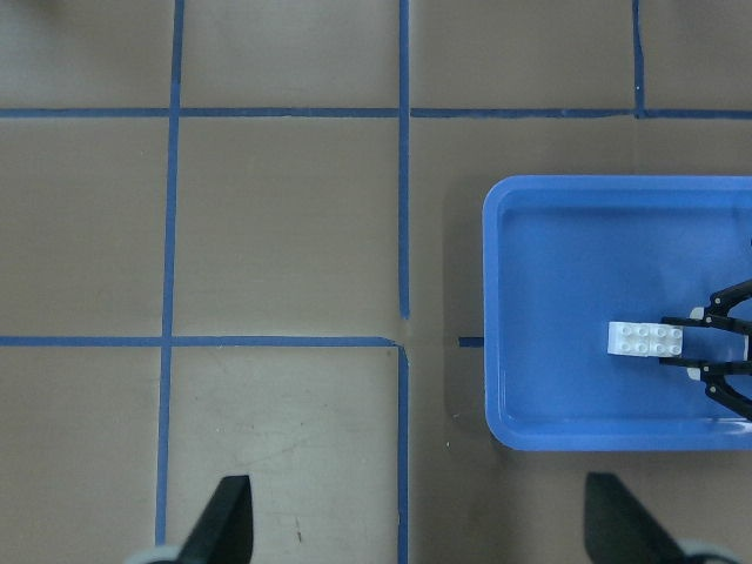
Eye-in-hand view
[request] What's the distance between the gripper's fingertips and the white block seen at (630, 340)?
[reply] About 433mm from the white block seen at (630, 340).
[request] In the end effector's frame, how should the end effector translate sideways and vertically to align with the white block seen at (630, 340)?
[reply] Go 228mm to the right and 38mm down.
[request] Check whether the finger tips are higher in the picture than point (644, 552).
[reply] Yes.
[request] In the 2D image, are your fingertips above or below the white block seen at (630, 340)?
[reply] In the 2D image, the fingertips are below the white block seen at (630, 340).
